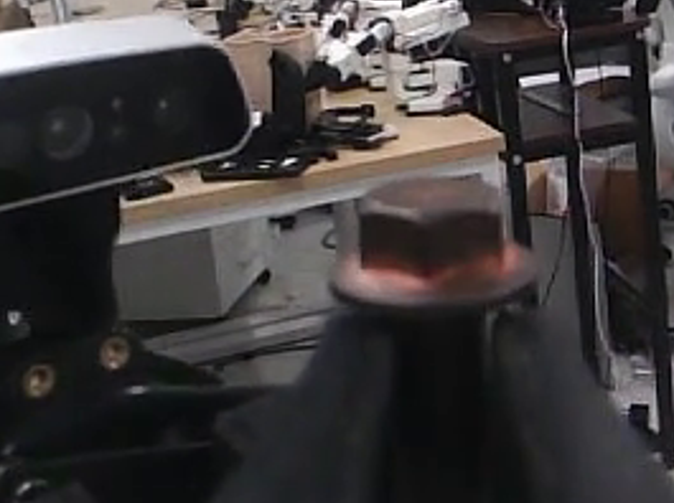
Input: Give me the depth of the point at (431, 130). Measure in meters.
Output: about 1.994 m
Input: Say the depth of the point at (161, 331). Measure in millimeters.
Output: about 3313 mm
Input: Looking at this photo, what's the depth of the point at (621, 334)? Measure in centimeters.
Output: about 270.1 cm
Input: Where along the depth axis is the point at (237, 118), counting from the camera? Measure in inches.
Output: about 9.1 in
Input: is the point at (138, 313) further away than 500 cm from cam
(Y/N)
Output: N
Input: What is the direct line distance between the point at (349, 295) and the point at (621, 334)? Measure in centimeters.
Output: about 266.1 cm
